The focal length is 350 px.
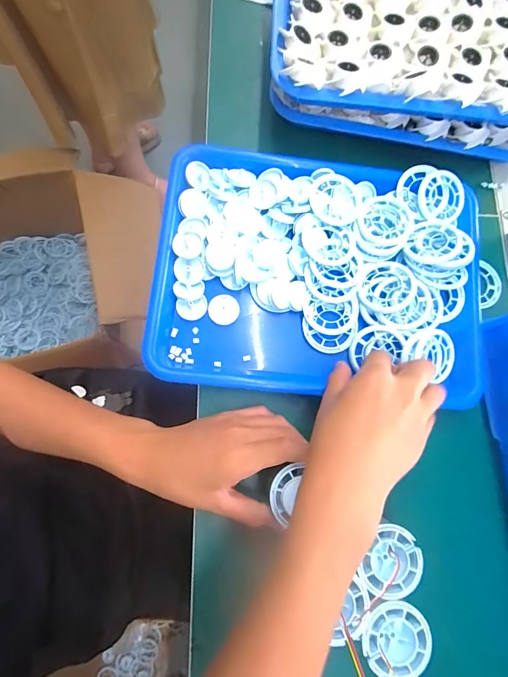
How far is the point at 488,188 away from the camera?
431 mm

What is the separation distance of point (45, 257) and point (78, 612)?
0.845m

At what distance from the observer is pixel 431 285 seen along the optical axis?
1.194 ft

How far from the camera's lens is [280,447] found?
11.47 inches

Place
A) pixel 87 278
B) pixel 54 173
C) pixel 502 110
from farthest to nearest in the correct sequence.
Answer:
pixel 87 278, pixel 54 173, pixel 502 110

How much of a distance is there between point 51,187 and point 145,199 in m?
0.197

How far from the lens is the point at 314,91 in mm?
351

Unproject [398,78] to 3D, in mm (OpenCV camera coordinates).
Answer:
(148, -267, 363)

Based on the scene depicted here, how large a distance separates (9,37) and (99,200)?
0.978 ft

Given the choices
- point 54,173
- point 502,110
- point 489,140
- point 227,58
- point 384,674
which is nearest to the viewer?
point 384,674

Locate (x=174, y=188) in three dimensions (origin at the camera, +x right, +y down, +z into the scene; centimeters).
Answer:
(-8.1, -15.5, 36.5)

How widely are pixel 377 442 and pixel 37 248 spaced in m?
1.026

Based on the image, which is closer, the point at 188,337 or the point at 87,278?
the point at 188,337

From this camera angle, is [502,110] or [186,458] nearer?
[186,458]

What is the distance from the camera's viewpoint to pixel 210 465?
0.281 meters

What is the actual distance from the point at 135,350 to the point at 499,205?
727mm

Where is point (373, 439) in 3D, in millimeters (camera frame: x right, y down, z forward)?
(82, 69, 244)

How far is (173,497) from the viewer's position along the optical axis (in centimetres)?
29.9

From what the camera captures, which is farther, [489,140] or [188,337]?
[489,140]

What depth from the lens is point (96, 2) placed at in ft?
1.915

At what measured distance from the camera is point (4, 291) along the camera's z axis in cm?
96.2

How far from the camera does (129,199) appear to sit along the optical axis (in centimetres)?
81.6

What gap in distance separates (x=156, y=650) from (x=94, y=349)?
2.688ft
